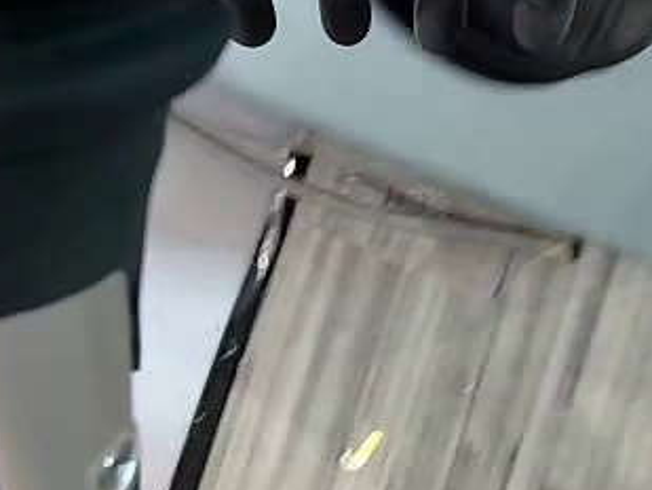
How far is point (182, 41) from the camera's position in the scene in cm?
6.7

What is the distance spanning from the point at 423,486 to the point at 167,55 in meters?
0.807

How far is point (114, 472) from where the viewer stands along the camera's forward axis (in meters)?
0.091

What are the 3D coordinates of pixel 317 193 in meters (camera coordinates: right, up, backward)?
(-0.013, 0.076, -0.960)

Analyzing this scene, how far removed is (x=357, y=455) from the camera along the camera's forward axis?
34.49 inches

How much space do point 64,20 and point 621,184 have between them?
0.502 meters

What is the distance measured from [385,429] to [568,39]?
2.053 feet

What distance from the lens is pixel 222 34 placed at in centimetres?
7.1

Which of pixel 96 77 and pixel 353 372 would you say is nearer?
pixel 96 77

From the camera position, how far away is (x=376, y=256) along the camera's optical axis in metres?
0.893

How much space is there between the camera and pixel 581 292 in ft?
2.256

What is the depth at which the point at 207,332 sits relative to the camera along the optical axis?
979 mm

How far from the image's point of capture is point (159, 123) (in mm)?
71

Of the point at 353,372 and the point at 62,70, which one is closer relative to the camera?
the point at 62,70

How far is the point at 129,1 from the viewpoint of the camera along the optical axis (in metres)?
0.061

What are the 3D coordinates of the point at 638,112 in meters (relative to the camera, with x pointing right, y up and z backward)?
(0.231, 0.098, -0.472)

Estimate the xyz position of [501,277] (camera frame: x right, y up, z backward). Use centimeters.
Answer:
(20.2, -3.7, -76.1)

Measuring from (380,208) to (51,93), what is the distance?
831 millimetres

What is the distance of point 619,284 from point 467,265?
0.612ft

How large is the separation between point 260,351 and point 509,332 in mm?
406
